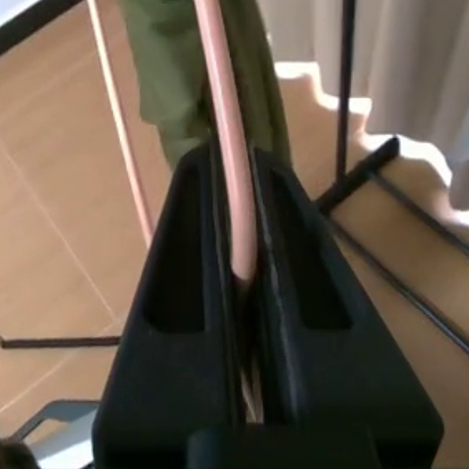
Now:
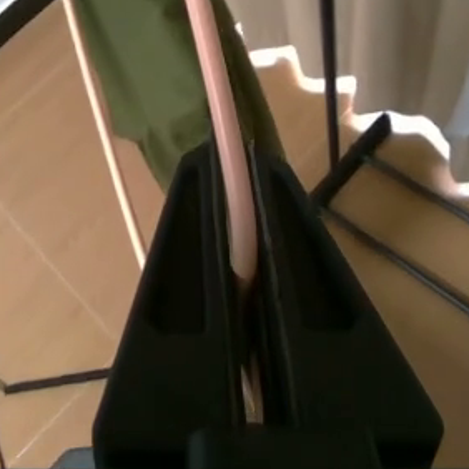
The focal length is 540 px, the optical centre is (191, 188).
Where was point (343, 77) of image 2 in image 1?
[358, 98]
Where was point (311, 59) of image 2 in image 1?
[330, 78]
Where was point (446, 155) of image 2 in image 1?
[447, 183]
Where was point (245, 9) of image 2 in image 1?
[277, 21]
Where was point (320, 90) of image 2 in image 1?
[334, 108]
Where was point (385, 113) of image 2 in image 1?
[395, 136]
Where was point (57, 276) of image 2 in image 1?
[65, 247]
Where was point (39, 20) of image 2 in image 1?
[81, 7]
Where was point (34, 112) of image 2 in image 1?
[65, 92]
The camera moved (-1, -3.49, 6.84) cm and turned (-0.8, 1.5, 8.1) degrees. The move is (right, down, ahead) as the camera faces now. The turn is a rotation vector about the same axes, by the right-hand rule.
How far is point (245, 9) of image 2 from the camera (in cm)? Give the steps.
Same point in image 1: (277, 21)
Lens distortion: small
Corrected for the turn = (277, 21) rotated by (0.8, -1.5, -8.1) degrees = (238, 4)
Parallax in x = 238 - 245 = -7 px, too small to triangulate
Depth ~ 118.1 cm
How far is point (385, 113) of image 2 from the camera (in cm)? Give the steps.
Same point in image 1: (395, 136)
Lens distortion: small
Corrected for the turn = (395, 136) rotated by (0.8, -1.5, -8.1) degrees = (370, 102)
Parallax in x = 370 - 385 = -15 px
Pixels from centre = 370 - 191 = 179 px
Depth = (focal length * move right - pixels from centre * move ahead) / parallax = (540 * (-1) - 179 * 6.84) / (-15) = (-540 - 1224.36) / (-15) = -1764.36 / (-15) = 117.6 cm
